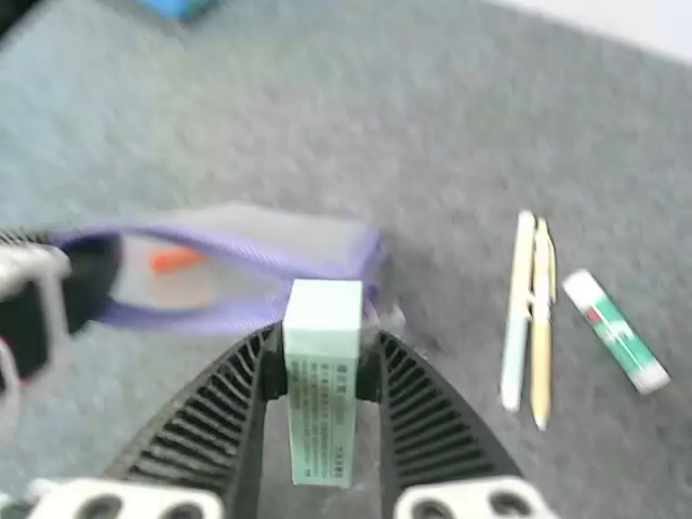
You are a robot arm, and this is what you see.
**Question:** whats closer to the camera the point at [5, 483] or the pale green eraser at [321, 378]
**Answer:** Closer: the pale green eraser at [321, 378]

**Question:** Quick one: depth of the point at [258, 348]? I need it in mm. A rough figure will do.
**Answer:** The camera is 124 millimeters from the point at [258, 348].

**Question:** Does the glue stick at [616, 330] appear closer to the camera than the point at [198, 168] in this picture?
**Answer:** Yes.

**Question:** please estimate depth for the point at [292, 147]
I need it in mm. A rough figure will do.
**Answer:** It's roughly 436 millimeters from the lens.

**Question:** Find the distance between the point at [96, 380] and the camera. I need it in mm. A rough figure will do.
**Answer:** I'd estimate 373 millimeters.

